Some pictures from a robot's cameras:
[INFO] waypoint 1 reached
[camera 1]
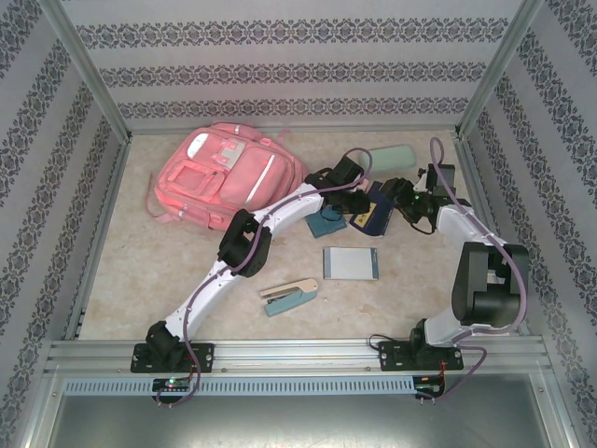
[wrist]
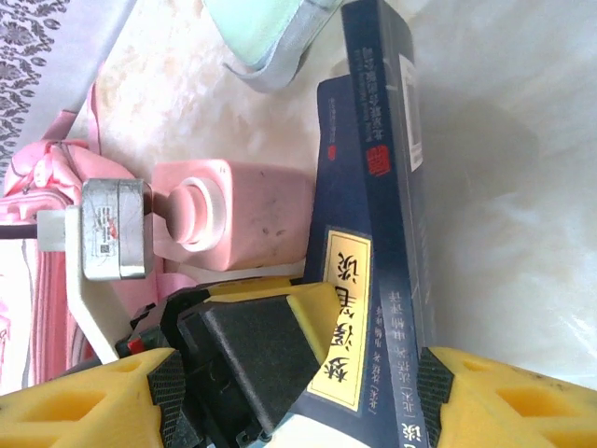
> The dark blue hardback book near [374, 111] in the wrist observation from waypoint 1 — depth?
0.117 m
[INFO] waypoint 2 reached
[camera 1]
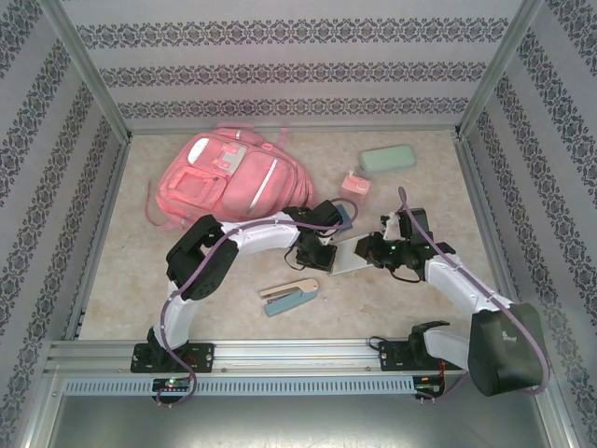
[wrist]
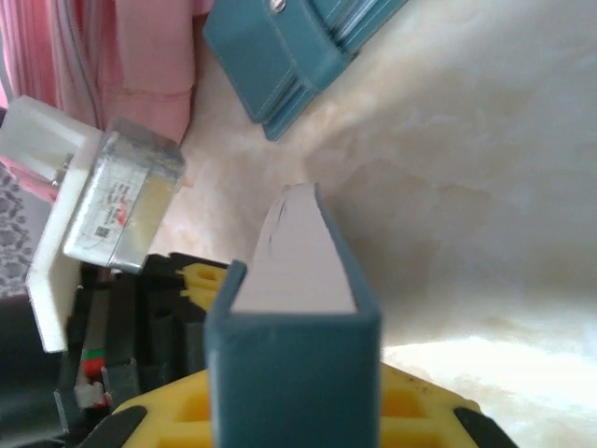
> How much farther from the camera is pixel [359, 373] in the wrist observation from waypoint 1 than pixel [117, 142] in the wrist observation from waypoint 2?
0.078 m
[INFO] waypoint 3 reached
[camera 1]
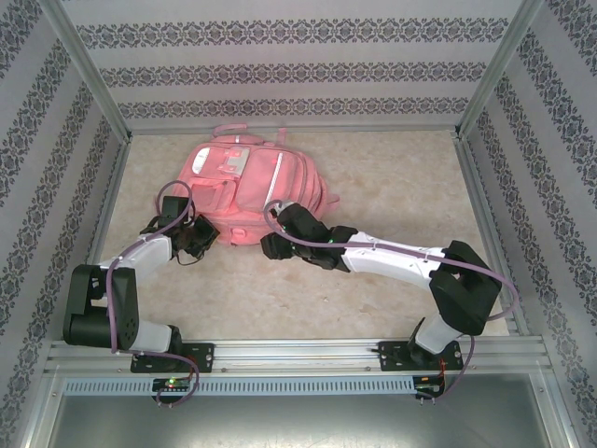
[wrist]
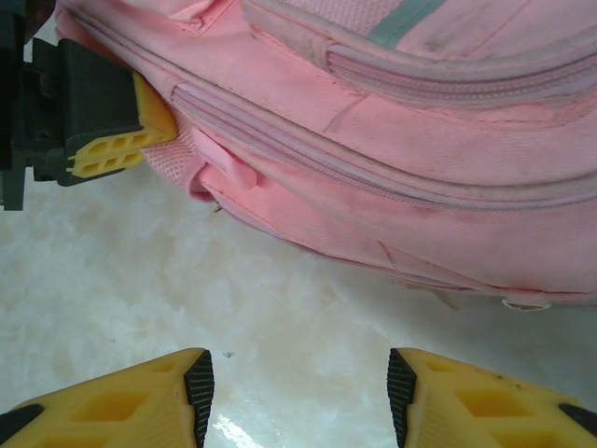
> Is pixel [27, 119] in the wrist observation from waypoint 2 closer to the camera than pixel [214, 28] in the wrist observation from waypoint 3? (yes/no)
yes
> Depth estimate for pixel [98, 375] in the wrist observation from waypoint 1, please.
0.074 m
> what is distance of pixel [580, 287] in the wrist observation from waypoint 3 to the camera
0.116 m
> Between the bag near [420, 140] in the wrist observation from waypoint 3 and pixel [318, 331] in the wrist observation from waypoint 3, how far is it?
0.131 m
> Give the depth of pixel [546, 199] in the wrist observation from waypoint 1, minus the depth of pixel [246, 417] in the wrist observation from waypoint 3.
-0.070 m
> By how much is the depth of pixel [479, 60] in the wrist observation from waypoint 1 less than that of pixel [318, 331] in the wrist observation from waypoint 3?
0.058 m
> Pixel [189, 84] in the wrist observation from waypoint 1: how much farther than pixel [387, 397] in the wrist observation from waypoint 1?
0.126 m
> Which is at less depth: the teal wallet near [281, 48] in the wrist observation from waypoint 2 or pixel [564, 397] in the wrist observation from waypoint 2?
pixel [564, 397] in the wrist observation from waypoint 2
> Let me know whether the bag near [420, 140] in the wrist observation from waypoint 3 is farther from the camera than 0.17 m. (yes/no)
no
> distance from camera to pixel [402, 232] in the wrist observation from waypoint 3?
0.131 m
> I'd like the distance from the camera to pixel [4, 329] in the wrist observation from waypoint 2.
0.129 m
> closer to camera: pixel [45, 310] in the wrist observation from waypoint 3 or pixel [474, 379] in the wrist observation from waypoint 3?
pixel [474, 379] in the wrist observation from waypoint 3
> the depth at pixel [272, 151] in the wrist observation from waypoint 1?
0.237 m
